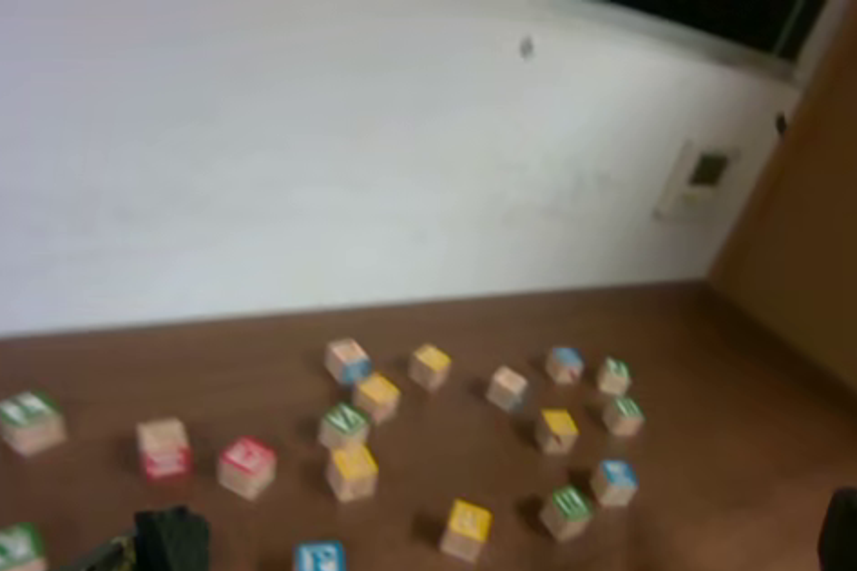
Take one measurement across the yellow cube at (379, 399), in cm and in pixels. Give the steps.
True size ≈ 4.9 cm
Endpoints: (359, 383), (396, 412)
Apparent size = √((396 - 359)² + (412 - 383)²) = 47 px
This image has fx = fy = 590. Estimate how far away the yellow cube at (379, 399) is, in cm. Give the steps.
Depth = focal length · true size / apparent size = 590 · 4.9 / 47 = 61.5 cm
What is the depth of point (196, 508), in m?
0.459
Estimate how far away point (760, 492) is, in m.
0.675
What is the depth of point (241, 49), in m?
0.506
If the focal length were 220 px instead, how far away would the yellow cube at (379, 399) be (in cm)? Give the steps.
Depth = focal length · true size / apparent size = 220 · 4.9 / 47 = 22.9 cm
